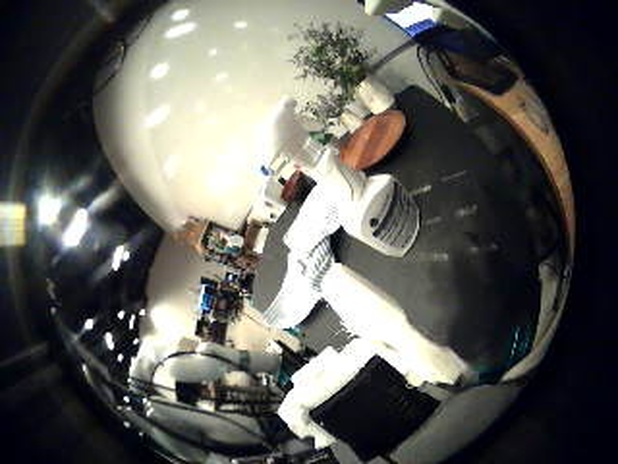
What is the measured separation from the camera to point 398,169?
311 millimetres

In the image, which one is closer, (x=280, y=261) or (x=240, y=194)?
(x=280, y=261)

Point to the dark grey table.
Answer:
[454,232]

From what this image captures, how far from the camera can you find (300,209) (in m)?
0.67

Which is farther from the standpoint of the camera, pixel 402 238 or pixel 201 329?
pixel 201 329

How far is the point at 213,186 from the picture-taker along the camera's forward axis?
1382mm

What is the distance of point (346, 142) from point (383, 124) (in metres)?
0.18

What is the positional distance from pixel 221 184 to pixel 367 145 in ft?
4.71

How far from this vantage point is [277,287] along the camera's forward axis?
602mm

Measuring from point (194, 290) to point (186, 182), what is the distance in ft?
15.90

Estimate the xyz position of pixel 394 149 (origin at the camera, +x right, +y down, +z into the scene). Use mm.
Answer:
(245, -220, 341)

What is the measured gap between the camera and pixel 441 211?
196 millimetres

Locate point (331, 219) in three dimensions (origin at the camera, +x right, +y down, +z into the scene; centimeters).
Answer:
(6.8, -2.5, 41.4)

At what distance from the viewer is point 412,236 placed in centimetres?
21.7

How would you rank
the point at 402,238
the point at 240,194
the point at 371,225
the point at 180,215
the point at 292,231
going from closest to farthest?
the point at 371,225 < the point at 402,238 < the point at 292,231 < the point at 240,194 < the point at 180,215

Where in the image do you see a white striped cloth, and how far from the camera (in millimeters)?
[304, 261], 384 millimeters

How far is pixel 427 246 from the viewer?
0.20 metres

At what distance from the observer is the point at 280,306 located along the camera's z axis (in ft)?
1.51

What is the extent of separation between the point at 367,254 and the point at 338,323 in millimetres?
169
